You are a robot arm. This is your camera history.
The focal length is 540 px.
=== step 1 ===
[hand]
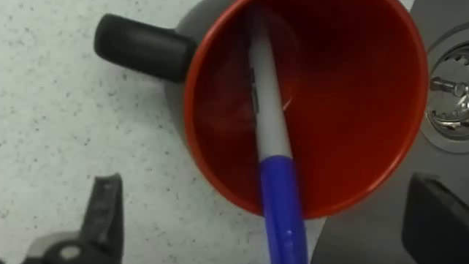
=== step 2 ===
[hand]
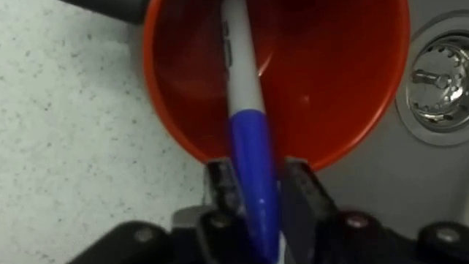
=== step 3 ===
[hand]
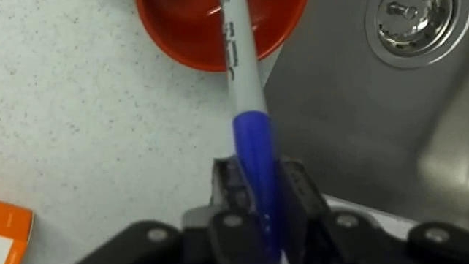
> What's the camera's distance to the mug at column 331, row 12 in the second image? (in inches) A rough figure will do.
Around 8 inches
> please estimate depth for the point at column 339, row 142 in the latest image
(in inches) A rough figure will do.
Around 21 inches
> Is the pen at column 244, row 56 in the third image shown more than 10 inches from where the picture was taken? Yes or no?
No
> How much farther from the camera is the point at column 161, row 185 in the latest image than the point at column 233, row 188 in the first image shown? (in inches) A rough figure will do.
8 inches
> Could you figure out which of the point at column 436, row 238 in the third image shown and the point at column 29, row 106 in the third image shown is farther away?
The point at column 29, row 106 in the third image shown
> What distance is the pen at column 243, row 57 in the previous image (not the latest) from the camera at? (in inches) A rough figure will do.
Around 8 inches
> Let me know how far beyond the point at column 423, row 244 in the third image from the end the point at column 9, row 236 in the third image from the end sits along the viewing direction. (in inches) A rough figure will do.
Around 4 inches
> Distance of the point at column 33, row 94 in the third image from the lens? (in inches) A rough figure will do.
Around 14 inches
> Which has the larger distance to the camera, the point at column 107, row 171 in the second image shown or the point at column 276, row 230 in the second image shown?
The point at column 107, row 171 in the second image shown
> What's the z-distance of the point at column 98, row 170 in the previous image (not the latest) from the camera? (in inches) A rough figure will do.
Around 10 inches
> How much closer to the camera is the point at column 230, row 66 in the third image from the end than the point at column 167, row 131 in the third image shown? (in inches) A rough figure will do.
5 inches
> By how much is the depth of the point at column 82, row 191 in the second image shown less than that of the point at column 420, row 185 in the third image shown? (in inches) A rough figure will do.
12 inches
